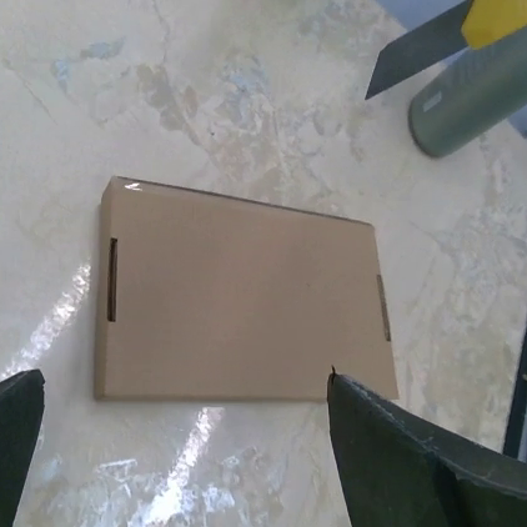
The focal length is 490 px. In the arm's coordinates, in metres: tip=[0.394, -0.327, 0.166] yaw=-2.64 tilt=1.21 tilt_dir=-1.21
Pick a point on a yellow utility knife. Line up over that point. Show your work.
Yellow utility knife: at (475, 24)
Where the gripper would land: (104, 427)
Offset right in the picture ~ 0.058 m
Offset up in the picture ~ 0.089 m
Picture right, in the arm's axes = (cos(yaw), sin(yaw)) = (cos(-2.64), sin(-2.64)) = (-0.877, -0.481)
Picture up, in the arm's axes = (-sin(yaw), cos(yaw)) = (0.481, -0.877)
Move = offset right * picture right + offset up * picture up = 0.058 * (-0.877, -0.481) + 0.089 * (0.481, -0.877) = (-0.008, -0.106) m
Target = tip + move = (0.394, -0.327) + (-0.008, -0.106) = (0.386, -0.433) m
Distance to move = sqrt((-0.008)**2 + (-0.106)**2) = 0.106 m
Lined up before the move (within 0.02 m)? 0.106 >= 0.02, so no
